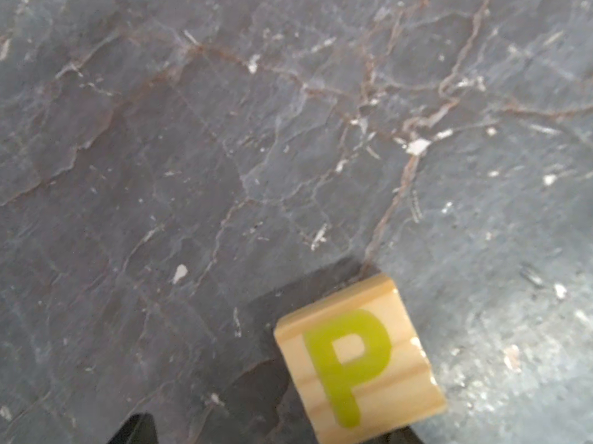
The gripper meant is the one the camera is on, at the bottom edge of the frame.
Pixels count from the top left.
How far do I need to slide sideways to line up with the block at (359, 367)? Right: 0.9 in.
